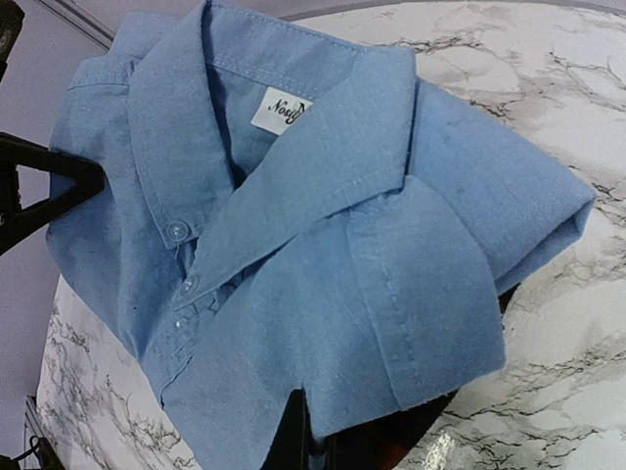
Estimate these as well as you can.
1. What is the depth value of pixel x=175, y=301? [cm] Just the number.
17.8
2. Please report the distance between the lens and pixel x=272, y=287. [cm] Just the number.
10.1
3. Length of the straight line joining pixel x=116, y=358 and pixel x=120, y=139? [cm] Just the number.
29.6
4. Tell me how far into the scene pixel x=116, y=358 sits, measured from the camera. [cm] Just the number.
33.5
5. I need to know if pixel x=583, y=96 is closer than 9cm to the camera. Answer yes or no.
No.
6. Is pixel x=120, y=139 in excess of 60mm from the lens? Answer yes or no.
Yes.
